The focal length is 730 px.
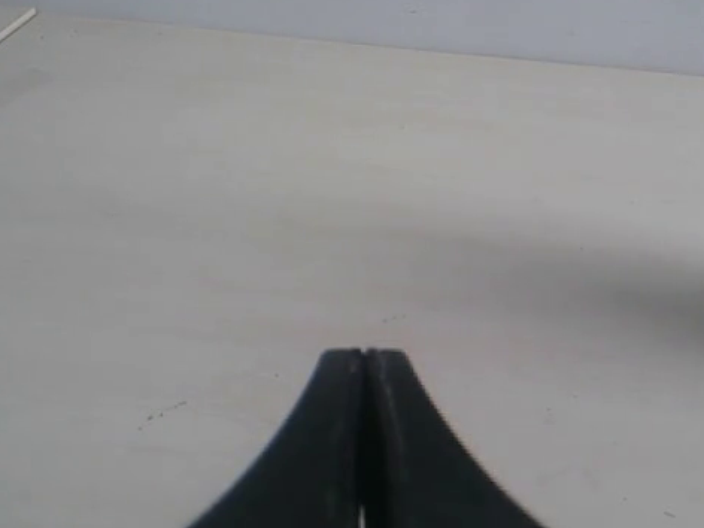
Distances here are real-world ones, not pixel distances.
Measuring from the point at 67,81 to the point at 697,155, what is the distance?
47.9 centimetres

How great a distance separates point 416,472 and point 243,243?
1.160 ft

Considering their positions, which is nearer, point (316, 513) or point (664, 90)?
point (316, 513)

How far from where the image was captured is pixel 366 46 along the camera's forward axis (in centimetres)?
65.5

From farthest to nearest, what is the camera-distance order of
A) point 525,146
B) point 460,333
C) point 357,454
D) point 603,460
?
point 525,146 > point 460,333 > point 603,460 > point 357,454

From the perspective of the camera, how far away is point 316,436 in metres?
0.089

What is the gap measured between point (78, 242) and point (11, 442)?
5.32 inches

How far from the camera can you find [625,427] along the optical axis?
1.101 ft

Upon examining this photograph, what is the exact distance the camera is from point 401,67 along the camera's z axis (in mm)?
624

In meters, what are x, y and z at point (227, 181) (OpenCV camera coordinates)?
(-0.081, -0.054, 0.477)

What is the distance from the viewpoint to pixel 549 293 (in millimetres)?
404

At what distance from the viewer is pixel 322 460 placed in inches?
3.31

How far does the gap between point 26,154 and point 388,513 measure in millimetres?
479

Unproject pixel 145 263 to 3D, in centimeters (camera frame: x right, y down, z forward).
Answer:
(-11.4, -0.1, 41.0)

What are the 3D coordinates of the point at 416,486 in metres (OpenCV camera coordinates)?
(0.007, 0.023, 0.079)

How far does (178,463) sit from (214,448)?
0.61 inches

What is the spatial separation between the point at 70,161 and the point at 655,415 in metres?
0.380

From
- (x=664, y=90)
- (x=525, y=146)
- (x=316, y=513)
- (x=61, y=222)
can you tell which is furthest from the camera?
(x=664, y=90)

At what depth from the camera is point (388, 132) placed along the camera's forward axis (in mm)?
535

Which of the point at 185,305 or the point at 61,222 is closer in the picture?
the point at 185,305

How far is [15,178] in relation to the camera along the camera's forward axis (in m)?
0.469

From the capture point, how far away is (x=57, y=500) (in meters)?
0.300

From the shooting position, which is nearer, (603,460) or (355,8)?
(603,460)
